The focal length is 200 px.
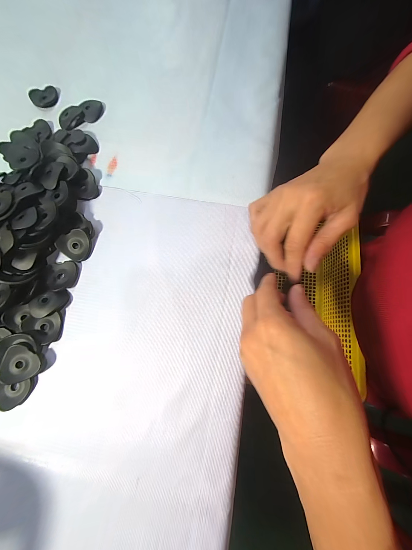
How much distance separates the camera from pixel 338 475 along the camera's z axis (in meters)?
0.100

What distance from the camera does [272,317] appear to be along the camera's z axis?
0.442ft

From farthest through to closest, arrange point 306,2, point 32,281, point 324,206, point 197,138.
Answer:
point 306,2 > point 197,138 > point 32,281 > point 324,206

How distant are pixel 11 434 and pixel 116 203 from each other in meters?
0.259

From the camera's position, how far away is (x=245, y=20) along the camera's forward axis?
0.297 metres

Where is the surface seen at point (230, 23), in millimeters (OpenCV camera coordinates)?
(37, -376, 296)

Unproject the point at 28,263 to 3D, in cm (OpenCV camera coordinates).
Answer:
(-18.9, -1.2, 21.1)

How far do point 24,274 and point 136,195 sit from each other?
146mm

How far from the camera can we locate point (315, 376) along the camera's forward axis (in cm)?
11.4

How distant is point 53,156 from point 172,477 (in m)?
0.363

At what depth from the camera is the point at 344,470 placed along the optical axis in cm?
10.0

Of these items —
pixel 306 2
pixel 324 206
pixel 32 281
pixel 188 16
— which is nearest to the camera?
pixel 324 206

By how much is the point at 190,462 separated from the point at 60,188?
31.2 cm

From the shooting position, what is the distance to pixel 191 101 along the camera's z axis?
27.0cm

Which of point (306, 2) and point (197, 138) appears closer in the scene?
point (197, 138)

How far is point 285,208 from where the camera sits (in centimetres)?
18.2

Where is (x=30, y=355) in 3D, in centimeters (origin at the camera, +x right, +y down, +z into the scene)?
(-17.4, 8.0, 19.6)

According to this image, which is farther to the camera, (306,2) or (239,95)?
(306,2)

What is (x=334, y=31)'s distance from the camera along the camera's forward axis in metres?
0.512

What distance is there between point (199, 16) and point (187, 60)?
7.6cm

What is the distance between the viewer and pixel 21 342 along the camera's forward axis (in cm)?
19.8

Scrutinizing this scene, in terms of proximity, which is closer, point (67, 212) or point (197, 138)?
point (67, 212)

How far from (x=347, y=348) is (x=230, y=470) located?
243 mm
